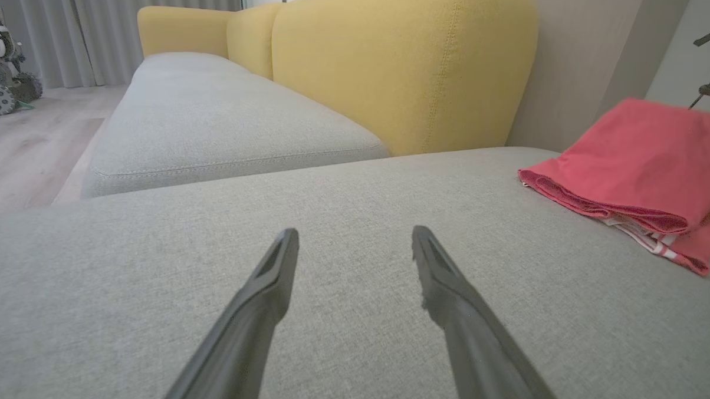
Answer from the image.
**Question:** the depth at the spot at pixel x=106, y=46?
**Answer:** 8.6 feet.

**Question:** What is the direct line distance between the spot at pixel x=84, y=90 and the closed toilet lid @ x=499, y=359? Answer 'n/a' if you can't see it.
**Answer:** n/a

